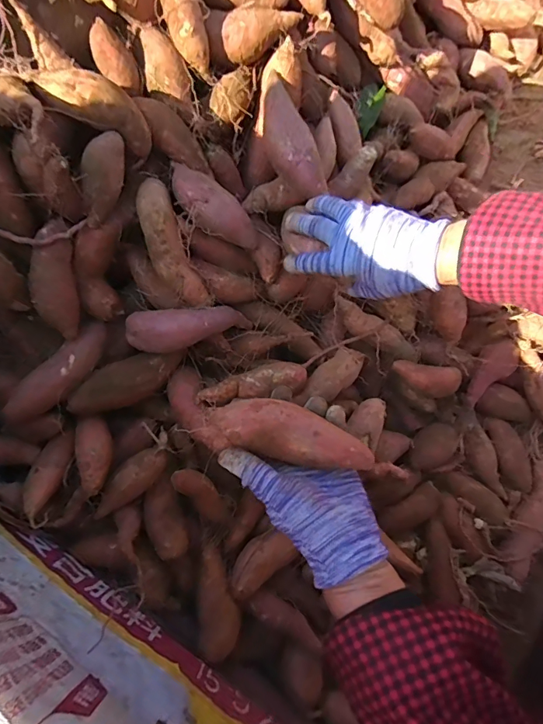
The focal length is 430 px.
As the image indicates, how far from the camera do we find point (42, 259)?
1.358 feet

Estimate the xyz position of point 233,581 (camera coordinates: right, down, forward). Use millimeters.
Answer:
(-40, 231, 455)

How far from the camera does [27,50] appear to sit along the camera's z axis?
15.63 inches

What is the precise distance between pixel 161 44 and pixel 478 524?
610 mm

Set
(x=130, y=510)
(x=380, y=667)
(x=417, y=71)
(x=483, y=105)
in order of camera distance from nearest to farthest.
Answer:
1. (x=380, y=667)
2. (x=130, y=510)
3. (x=417, y=71)
4. (x=483, y=105)

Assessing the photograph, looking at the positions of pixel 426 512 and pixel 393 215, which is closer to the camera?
pixel 393 215

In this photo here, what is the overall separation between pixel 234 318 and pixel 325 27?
0.35 m

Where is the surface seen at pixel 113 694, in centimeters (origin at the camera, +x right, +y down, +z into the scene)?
(-11.7, 24.7, 32.1)

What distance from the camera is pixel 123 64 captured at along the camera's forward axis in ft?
1.38

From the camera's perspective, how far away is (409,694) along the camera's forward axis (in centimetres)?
26.2

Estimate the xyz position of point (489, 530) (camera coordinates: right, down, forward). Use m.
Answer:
(0.247, 0.191, 0.490)

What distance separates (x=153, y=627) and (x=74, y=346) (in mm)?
293

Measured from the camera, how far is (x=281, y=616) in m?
0.45

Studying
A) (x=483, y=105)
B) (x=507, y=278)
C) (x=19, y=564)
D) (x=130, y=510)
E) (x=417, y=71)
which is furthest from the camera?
(x=483, y=105)

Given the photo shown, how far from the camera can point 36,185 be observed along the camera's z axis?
419mm

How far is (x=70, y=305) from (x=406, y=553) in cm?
45.6

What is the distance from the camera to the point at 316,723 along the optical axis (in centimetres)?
45.2

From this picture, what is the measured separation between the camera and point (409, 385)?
537 millimetres

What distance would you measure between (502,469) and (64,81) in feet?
2.02

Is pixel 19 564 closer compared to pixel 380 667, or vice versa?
pixel 380 667

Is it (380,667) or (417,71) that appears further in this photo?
(417,71)

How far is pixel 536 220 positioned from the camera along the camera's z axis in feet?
1.08
